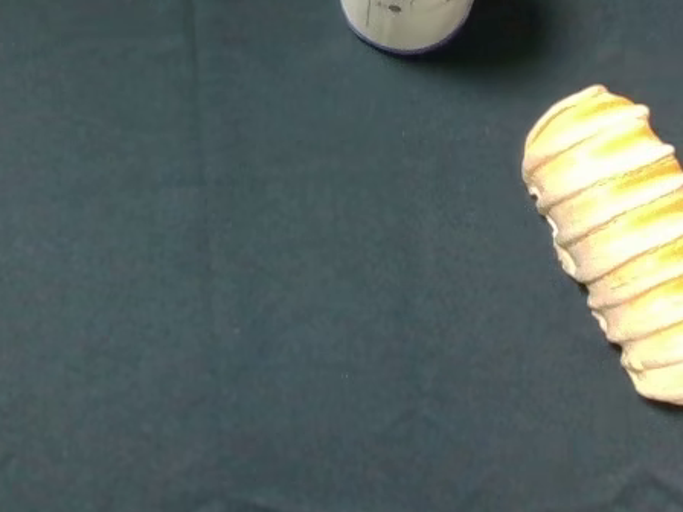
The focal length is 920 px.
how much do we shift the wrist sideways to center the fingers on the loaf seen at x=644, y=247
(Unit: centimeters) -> 13.5 right
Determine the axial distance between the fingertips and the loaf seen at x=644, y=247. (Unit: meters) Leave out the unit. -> 0.247
